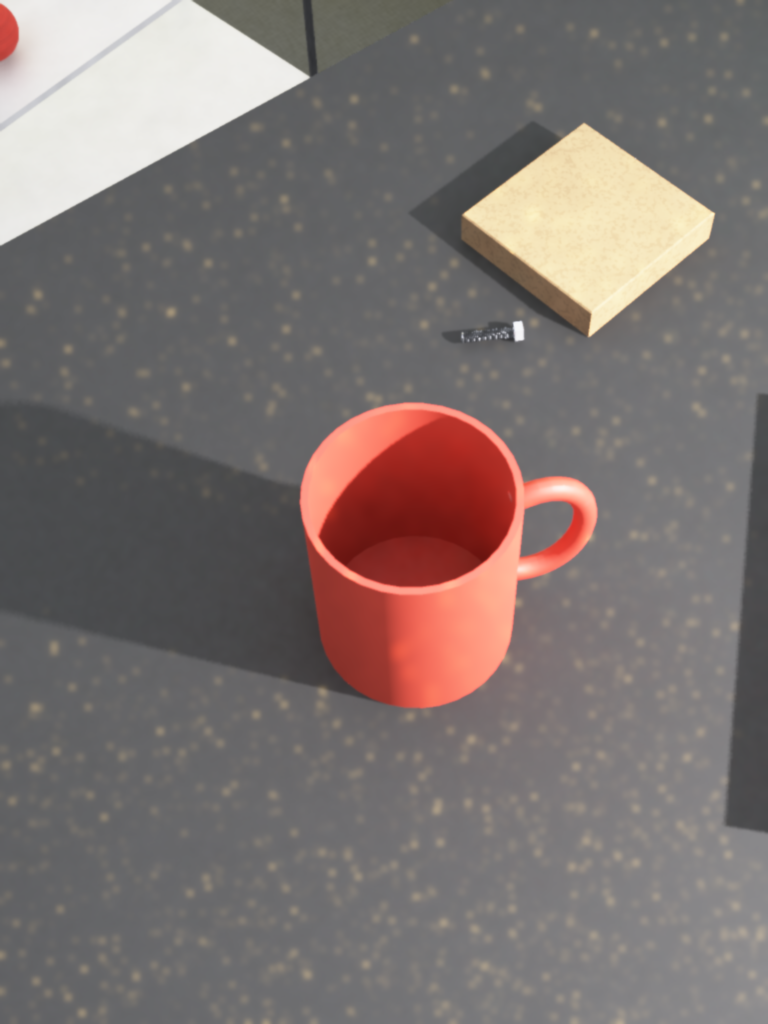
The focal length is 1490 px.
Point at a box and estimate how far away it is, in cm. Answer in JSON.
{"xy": [586, 228], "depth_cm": 77.9}
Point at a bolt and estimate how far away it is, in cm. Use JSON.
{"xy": [495, 334], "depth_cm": 76.3}
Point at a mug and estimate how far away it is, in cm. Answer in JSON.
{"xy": [418, 532], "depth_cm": 70.3}
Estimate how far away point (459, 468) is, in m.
0.645
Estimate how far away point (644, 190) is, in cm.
79.1
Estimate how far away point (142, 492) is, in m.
0.728
